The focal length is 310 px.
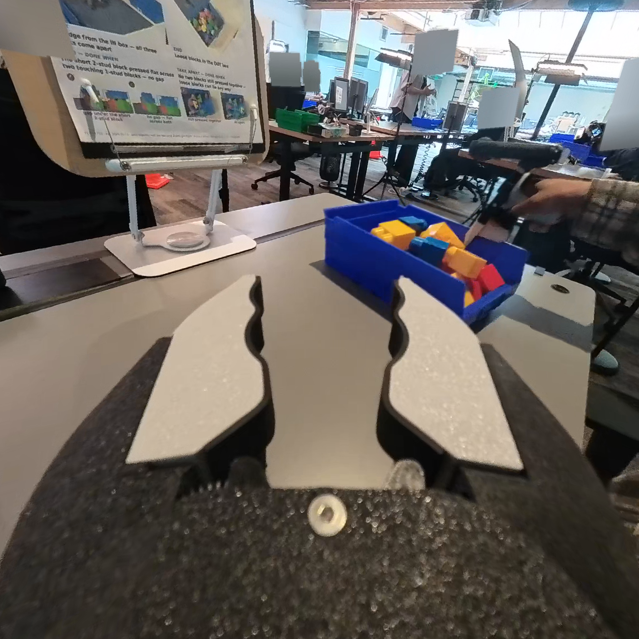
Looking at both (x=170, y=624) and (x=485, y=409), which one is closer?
(x=170, y=624)

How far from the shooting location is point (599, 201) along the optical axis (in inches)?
15.75

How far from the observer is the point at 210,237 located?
614 millimetres

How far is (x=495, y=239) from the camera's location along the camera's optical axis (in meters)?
0.513

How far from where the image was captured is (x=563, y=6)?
441.2 centimetres

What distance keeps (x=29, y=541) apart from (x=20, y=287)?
20.76 inches

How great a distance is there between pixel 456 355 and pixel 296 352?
31.5 cm

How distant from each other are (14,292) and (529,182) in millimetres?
746

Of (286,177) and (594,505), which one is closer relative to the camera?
(594,505)

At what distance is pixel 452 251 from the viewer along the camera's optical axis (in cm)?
48.2

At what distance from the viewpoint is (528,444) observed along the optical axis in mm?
65

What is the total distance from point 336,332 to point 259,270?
0.198m

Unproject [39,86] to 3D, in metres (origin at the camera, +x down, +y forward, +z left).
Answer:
(-0.258, 0.338, 0.306)

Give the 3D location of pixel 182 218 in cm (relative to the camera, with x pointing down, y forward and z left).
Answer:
(-84.0, 252.9, 110.4)

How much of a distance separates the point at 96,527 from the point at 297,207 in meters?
0.854

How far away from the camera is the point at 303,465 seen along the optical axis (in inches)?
11.15

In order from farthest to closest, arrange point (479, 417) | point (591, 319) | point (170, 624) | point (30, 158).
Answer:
1. point (30, 158)
2. point (591, 319)
3. point (479, 417)
4. point (170, 624)

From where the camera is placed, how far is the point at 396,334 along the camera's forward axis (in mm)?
101

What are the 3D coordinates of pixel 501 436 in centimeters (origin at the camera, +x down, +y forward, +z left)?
(2.5, 6.6, -3.9)

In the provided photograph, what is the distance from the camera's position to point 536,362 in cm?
42.7

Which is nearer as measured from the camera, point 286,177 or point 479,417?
point 479,417

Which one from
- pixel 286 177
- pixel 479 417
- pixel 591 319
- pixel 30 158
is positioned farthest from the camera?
pixel 286 177

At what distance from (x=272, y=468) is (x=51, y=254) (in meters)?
0.507
